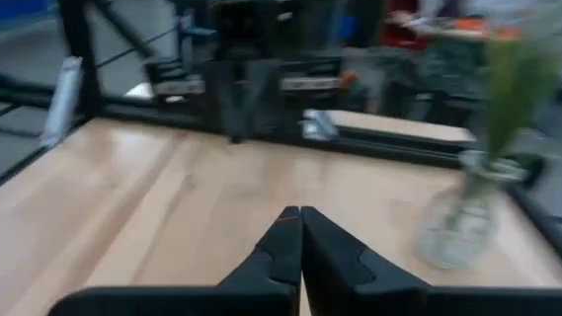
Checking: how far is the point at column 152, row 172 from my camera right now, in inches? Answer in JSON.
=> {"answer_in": 18.2}
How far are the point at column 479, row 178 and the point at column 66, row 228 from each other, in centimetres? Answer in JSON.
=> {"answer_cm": 45.6}
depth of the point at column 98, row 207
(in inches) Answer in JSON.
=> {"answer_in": 15.2}
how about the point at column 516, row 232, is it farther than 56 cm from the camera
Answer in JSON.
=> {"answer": false}
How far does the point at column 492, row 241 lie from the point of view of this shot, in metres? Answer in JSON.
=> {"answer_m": 0.423}
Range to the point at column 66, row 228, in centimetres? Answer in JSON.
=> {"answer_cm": 35.2}
